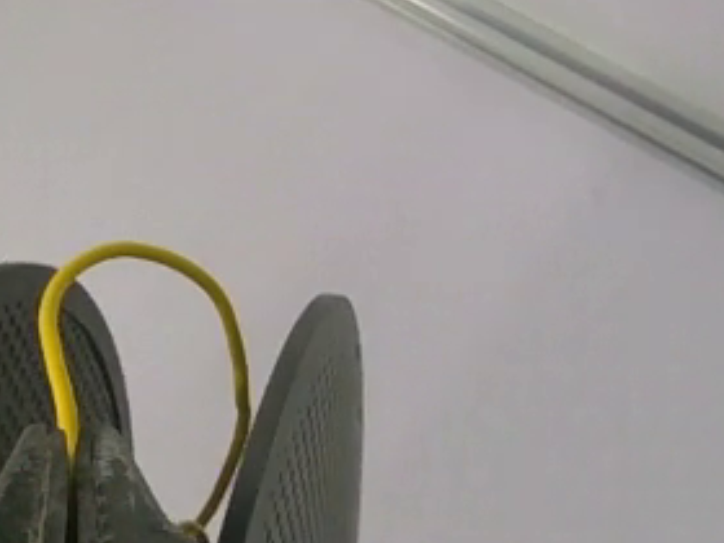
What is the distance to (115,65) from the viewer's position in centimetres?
85.1

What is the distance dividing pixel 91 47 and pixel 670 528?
53.0cm

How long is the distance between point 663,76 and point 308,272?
264mm

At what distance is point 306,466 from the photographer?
20.2 centimetres

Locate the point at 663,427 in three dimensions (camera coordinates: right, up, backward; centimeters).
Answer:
(18.4, -10.1, -77.2)

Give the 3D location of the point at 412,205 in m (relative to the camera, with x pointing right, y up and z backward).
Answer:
(0.030, 0.046, -0.819)

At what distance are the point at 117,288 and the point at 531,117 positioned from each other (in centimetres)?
31.7

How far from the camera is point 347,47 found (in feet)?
2.829

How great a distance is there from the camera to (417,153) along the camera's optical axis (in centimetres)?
83.3

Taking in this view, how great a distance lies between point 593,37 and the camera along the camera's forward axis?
819 millimetres

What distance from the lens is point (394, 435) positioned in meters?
0.759

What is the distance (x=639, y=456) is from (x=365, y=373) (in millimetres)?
177

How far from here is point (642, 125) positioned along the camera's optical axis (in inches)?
32.39

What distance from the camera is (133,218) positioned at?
0.806m

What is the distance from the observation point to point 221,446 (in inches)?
29.34

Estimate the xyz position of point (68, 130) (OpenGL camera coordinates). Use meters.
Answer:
(-0.223, 0.109, -0.830)
